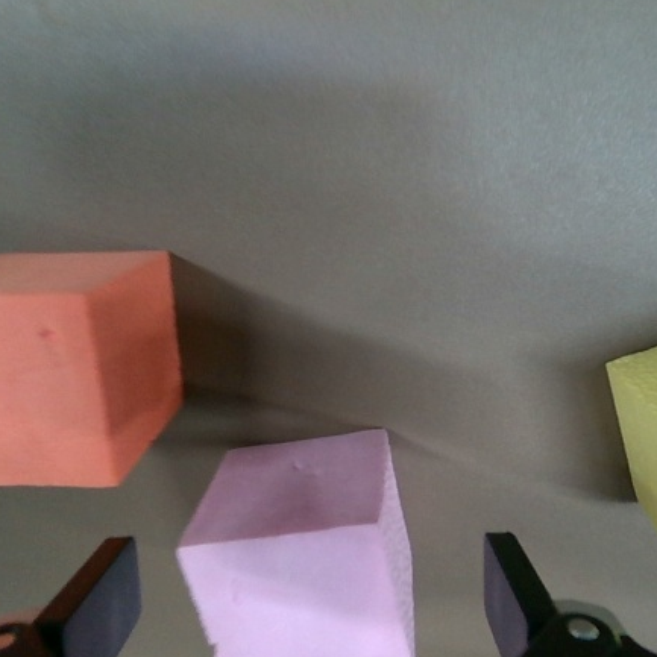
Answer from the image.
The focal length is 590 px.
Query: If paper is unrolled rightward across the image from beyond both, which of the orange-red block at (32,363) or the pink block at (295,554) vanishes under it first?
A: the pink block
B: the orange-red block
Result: B: the orange-red block
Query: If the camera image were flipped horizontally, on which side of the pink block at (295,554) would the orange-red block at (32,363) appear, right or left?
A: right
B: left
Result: A: right
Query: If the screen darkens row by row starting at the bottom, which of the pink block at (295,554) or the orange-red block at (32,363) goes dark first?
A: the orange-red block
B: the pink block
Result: B: the pink block
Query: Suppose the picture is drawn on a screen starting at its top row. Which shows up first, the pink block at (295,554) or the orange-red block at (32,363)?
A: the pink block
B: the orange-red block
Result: B: the orange-red block
